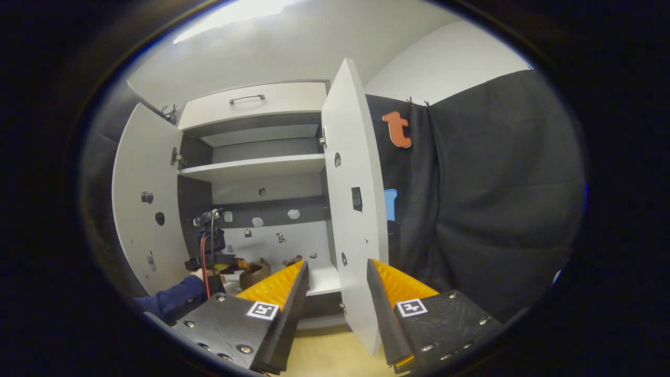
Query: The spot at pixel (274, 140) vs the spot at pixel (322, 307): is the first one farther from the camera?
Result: yes
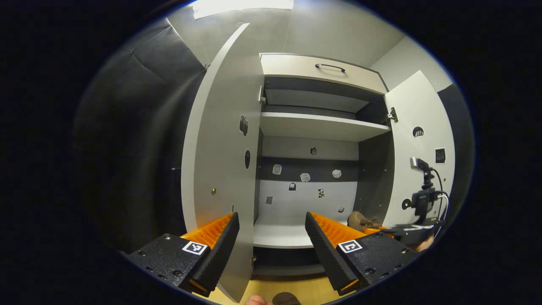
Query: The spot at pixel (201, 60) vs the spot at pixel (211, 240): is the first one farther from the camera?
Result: yes
